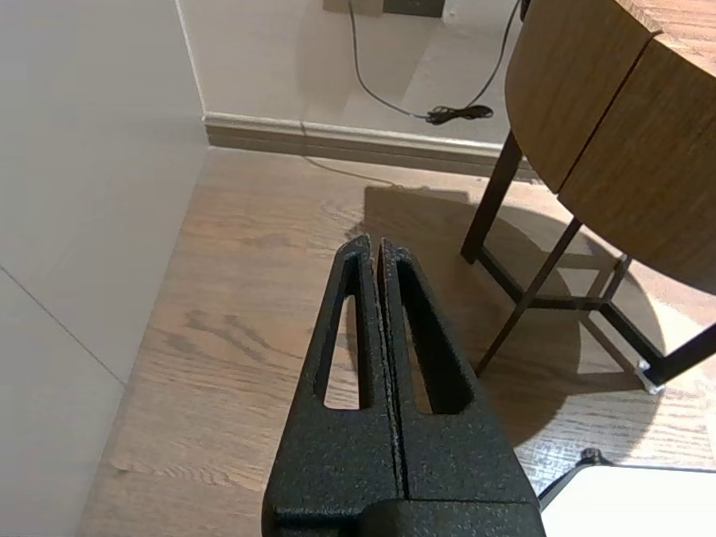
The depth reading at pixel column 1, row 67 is 0.436 metres.
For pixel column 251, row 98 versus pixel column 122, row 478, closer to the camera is pixel column 122, row 478.
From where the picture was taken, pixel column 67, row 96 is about 0.534 metres away.
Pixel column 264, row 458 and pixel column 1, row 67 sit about 0.560 metres from each other.
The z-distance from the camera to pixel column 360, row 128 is 0.953 metres.
